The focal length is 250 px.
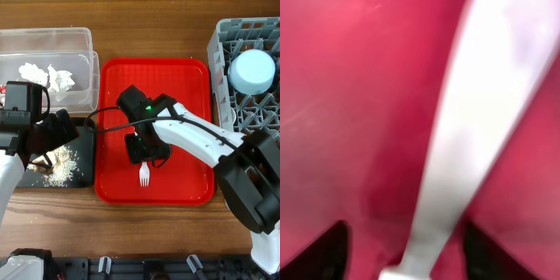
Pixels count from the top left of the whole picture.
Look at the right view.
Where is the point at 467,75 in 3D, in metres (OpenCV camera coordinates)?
(0.012, -0.016, 0.063)

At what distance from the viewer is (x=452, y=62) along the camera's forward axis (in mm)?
64

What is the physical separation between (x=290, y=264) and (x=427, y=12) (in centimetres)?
7.1

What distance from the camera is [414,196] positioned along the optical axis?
8.9 centimetres

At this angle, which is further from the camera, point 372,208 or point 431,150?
point 372,208

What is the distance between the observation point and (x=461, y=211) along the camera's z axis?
0.282ft

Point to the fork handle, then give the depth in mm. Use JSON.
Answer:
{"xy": [485, 124], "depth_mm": 69}

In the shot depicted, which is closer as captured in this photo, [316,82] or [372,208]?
[316,82]

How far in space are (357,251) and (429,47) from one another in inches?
3.67

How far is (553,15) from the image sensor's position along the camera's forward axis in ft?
0.189

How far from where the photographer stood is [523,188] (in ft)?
0.276

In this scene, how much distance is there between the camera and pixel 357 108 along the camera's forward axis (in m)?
0.079

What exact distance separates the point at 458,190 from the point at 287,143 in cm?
6.3

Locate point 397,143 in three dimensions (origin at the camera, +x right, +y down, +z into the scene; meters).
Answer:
(-0.007, 0.001, 0.082)

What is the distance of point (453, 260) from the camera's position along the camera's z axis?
10.2 cm

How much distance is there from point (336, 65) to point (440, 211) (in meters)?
0.058

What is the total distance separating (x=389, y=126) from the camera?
80 mm
